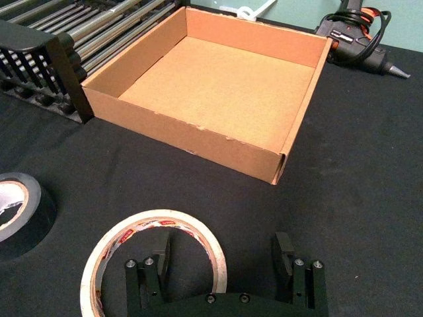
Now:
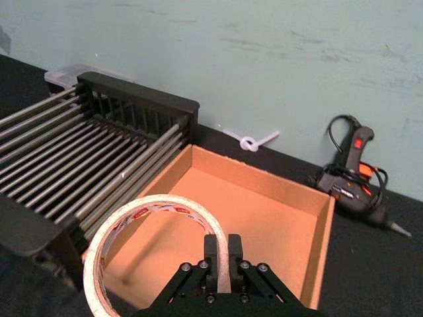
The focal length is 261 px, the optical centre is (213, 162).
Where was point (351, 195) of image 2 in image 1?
[351, 39]
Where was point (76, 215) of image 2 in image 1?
[69, 34]
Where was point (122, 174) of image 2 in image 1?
[113, 10]
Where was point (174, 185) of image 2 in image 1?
[170, 49]
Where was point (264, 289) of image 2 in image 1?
on the gripper
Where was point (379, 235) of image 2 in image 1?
[377, 79]
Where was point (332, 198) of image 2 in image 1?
[329, 39]
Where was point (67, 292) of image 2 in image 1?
[73, 125]
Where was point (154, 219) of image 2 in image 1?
[151, 74]
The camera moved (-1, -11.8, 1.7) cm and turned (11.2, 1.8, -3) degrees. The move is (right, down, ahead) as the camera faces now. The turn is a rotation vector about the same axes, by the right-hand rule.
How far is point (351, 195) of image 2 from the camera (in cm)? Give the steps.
Same point in image 1: (351, 39)
Lens distortion: small
Corrected for the turn = (351, 39) rotated by (-11.2, -1.8, 3) degrees = (337, 105)
Parallax in y = 105 − 195 = -90 px
Pixels from centre = 105 − 162 = -57 px
Depth = (focal length × move down − pixels from centre × move ahead) / parallax = (261 × (-11.8) − (-57) × 1.7) / (-90) = (-3079.8 − (-96.9)) / (-90) = -2982.9 / (-90) = 33.1 cm
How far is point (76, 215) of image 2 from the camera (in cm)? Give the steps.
Same point in image 1: (69, 34)
Lens distortion: small
Corrected for the turn = (69, 34) rotated by (-11.2, -1.8, 3) degrees = (75, 84)
Parallax in y = 84 − 215 = -131 px
Pixels from centre = 84 − 162 = -78 px
Depth = (focal length × move down − pixels from centre × move ahead) / parallax = (261 × (-11.8) − (-78) × 1.7) / (-131) = (-3079.8 − (-132.6)) / (-131) = -2947.2 / (-131) = 22.5 cm
